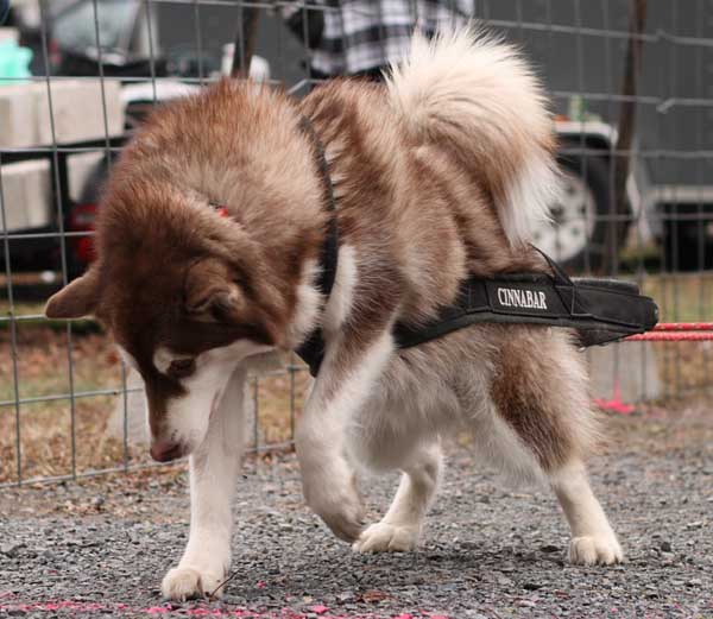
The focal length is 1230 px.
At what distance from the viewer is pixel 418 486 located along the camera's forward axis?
3387 mm

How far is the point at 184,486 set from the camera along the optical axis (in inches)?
167

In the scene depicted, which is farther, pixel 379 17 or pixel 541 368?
pixel 379 17

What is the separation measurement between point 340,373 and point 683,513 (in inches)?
61.0

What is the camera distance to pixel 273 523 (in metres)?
3.64

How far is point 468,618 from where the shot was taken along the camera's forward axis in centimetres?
249

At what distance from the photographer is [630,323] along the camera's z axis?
10.7ft

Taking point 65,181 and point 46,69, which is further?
point 65,181

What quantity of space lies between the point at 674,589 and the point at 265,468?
2.03m

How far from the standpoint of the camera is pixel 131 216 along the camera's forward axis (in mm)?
2469

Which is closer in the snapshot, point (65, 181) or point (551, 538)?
point (551, 538)

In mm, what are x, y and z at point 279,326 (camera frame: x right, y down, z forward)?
(-158, 34, 2527)

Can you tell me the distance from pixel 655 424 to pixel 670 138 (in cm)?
354

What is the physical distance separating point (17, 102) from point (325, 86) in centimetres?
365

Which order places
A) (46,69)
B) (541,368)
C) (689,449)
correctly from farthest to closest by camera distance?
(689,449), (46,69), (541,368)

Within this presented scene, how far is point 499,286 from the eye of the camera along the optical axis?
3066 mm

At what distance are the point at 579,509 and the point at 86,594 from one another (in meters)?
1.25

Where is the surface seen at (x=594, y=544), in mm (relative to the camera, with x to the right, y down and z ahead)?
(597, 589, 3072)

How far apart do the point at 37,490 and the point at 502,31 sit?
2.71 m

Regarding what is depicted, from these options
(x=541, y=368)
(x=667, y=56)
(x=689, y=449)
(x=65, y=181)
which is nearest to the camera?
(x=541, y=368)

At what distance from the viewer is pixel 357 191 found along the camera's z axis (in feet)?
9.09

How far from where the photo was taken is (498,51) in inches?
131

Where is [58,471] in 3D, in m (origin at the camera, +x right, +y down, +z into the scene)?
(-1.05, 0.57, 4.32)
